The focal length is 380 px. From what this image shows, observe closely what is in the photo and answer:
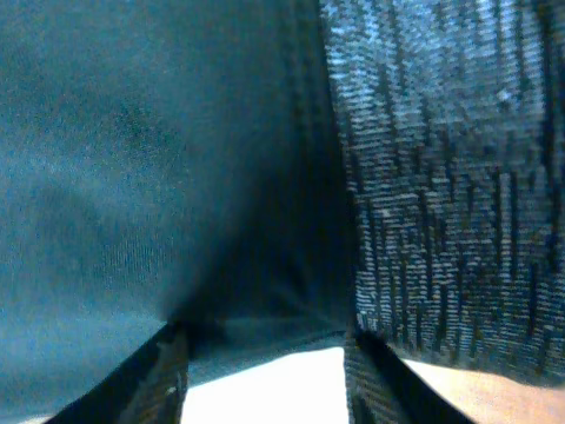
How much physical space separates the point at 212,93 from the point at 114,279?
5.6cm

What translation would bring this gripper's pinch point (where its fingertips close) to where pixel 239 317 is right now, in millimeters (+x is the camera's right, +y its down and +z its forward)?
(-7, -7, 5)

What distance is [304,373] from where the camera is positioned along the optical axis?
123 mm

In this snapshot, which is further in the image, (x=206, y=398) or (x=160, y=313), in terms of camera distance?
(x=206, y=398)

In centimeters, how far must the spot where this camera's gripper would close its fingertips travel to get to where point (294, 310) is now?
1.2

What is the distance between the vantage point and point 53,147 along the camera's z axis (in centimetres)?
9.7

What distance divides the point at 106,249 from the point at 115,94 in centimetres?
4.0

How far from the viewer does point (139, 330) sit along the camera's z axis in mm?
105

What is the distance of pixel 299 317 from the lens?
3.86 inches

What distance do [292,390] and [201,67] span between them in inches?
4.04

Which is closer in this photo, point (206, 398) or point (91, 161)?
point (91, 161)

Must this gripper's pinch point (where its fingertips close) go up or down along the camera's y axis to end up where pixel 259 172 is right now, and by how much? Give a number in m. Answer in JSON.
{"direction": "up", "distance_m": 0.044}

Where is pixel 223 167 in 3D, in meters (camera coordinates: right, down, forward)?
(-0.014, -0.010, 0.091)

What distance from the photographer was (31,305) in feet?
0.348

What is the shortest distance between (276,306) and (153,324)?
0.035 m

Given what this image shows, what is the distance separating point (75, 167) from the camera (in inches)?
3.84

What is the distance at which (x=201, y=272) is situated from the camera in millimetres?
98

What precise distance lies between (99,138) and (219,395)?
9.5cm

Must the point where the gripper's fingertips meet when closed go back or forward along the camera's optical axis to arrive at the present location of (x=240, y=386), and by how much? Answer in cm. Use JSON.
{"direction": "forward", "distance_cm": 3.6}

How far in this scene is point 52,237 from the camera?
0.103 meters

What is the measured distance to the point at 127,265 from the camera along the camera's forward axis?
3.97 inches

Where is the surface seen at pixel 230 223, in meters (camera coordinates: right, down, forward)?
(-0.013, 0.003, 0.094)

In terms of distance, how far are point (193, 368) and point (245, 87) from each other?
7.4cm

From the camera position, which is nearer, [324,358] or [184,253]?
[184,253]

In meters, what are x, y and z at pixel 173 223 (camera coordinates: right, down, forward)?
(-0.028, 0.003, 0.096)
